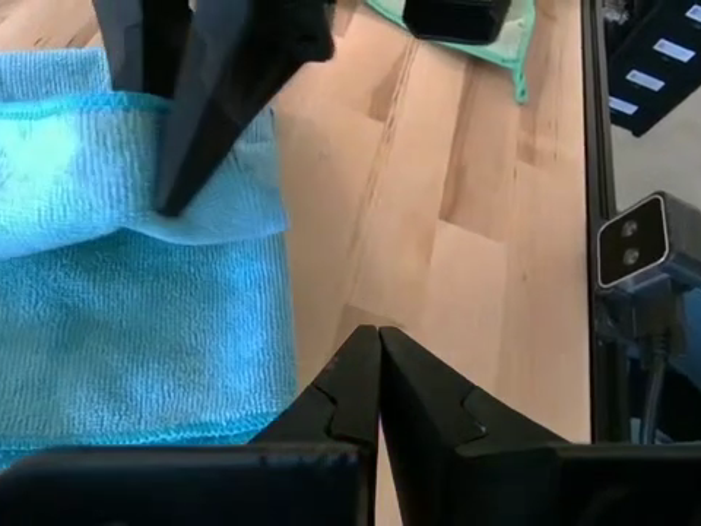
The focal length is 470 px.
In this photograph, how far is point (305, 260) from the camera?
9.31 inches

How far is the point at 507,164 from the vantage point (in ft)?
1.010

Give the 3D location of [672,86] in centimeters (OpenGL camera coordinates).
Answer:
(41.0, 22.4, -60.7)

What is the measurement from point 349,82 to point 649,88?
0.507 metres

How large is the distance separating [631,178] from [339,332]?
1886mm

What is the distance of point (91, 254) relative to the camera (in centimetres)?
19.5

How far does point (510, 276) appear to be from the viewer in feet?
0.872

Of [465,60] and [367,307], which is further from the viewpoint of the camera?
[465,60]

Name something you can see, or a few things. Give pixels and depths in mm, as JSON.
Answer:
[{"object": "towel", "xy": [89, 316], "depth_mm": 185}]

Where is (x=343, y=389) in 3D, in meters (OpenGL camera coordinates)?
(-0.001, -0.019, -0.072)

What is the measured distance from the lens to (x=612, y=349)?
26.0 cm

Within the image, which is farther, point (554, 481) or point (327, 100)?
point (327, 100)

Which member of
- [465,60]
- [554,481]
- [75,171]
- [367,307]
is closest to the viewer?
[554,481]

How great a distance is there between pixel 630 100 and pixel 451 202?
0.506 metres

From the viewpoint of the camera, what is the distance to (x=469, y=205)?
11.13 inches

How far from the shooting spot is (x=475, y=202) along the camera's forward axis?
28.5 cm

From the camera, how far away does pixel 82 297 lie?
0.187 metres

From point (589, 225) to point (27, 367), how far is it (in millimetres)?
306
